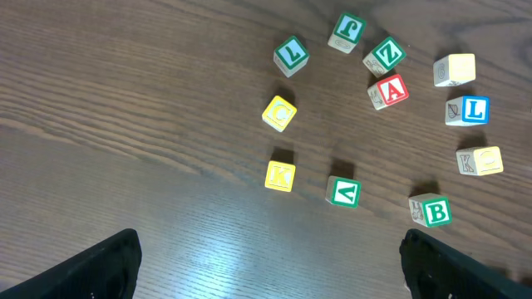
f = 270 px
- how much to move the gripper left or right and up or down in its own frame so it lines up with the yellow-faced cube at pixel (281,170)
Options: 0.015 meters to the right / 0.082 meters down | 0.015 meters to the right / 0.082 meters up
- 0.015 meters to the right / 0.082 meters down
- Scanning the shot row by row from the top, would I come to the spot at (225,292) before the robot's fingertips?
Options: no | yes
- no
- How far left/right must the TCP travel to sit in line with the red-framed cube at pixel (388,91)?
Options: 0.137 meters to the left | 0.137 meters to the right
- 0.137 meters to the right
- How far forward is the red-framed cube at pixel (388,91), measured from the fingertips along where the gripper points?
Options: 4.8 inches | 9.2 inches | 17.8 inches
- 9.2 inches
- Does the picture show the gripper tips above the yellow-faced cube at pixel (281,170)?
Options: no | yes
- no
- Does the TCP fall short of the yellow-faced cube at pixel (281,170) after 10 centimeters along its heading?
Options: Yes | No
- Yes
